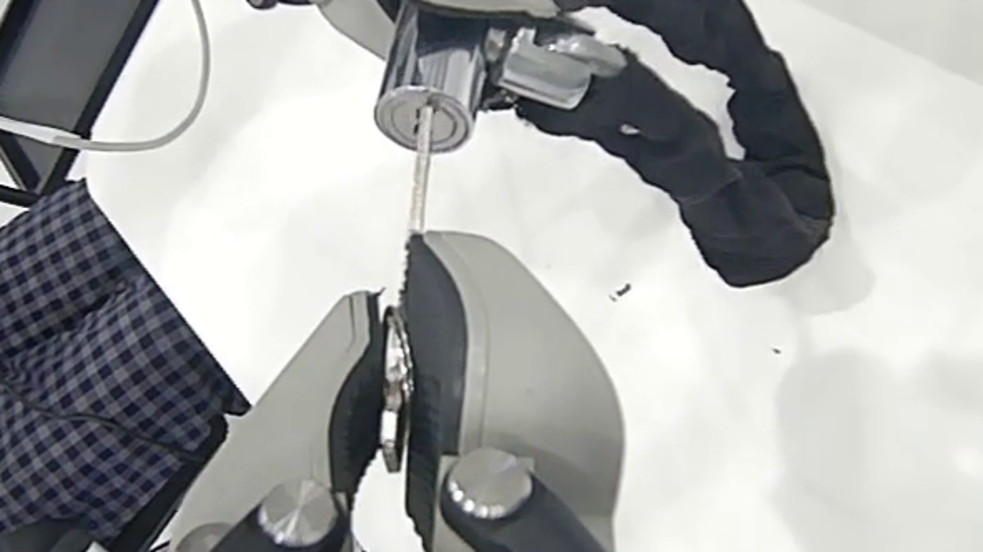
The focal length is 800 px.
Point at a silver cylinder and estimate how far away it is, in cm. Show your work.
Pixel: (438, 59)
Edges: (384, 72), (482, 96)
Span in the image = sqrt((482 - 384)^2 + (96 - 72)^2) = 101 px
Physical span ≈ 1.8 cm
Depth = focal length * physical span / span in the image = 800 * 1.8 / 101 = 14.3 cm
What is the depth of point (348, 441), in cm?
10.3
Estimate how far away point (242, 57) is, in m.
0.600
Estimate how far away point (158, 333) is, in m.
0.713
